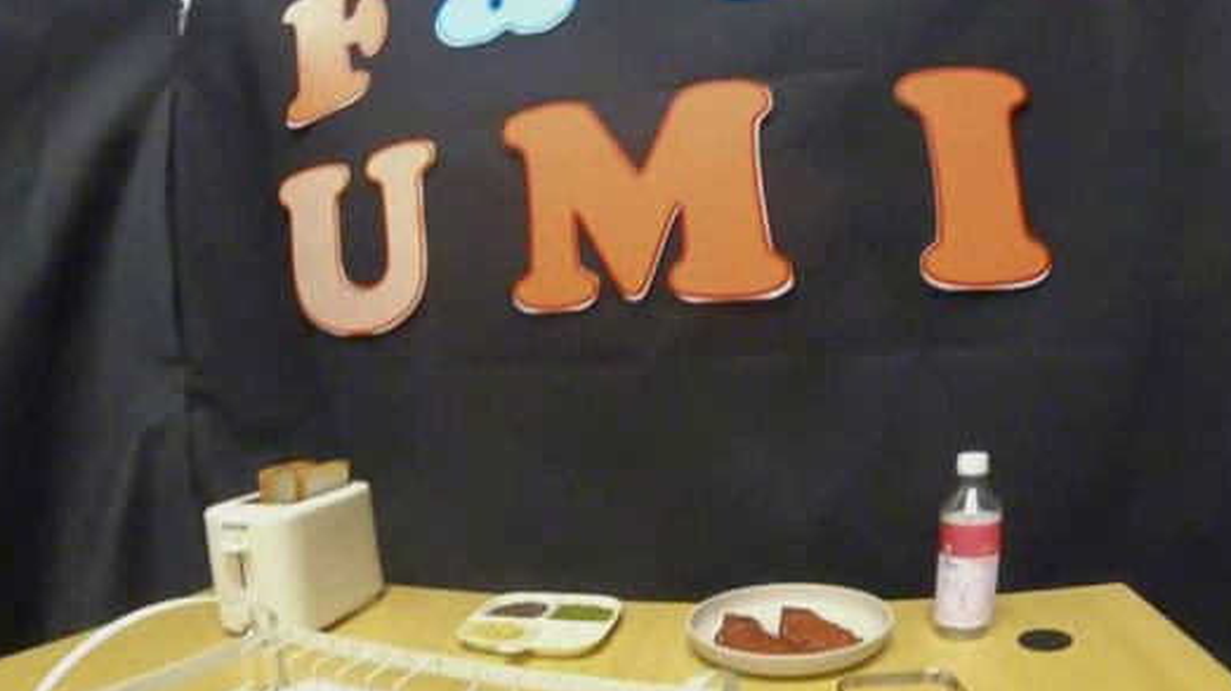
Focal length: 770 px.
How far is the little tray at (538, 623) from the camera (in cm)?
75.5
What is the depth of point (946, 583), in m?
0.600
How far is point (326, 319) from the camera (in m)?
1.132
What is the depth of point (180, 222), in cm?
123.3
